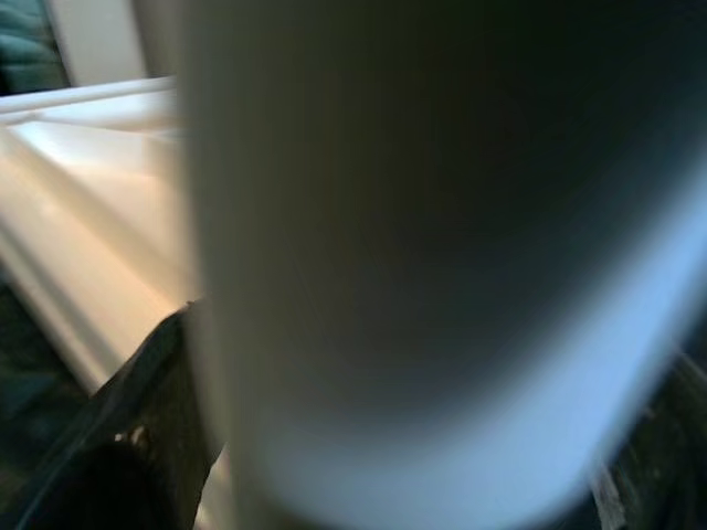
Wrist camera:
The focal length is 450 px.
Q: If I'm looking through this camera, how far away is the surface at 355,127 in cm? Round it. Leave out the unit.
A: 4
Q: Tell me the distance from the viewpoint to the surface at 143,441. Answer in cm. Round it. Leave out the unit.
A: 6
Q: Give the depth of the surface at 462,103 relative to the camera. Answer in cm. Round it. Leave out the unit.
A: 4
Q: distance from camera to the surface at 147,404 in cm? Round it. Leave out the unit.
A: 6
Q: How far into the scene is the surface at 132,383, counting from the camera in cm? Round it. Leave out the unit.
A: 6
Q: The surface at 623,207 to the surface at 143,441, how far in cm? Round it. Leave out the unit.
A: 7
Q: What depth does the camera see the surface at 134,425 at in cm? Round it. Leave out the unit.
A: 6
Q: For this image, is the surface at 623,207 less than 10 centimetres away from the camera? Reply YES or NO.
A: YES
